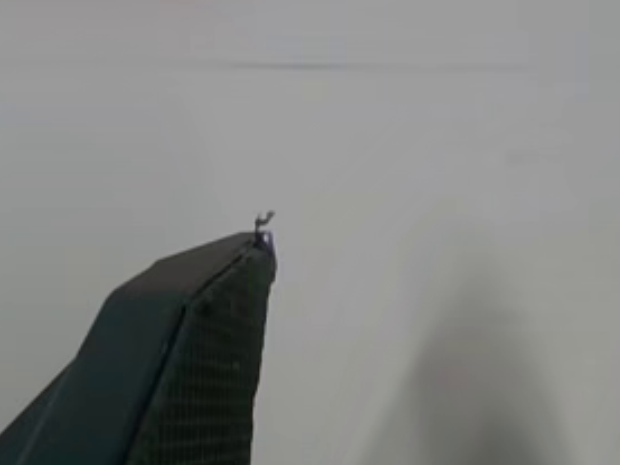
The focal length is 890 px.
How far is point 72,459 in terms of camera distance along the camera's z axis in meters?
0.064

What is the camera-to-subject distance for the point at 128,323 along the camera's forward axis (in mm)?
77

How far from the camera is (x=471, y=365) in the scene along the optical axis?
0.485 ft

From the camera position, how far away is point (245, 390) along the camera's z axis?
0.306ft

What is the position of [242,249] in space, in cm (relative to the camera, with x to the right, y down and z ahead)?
(-0.7, 0.2, 10.1)

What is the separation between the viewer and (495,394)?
14.3 cm

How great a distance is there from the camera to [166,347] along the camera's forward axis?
7.3cm

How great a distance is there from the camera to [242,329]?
0.306ft

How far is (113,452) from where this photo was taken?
0.210ft

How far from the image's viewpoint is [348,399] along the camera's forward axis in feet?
0.464
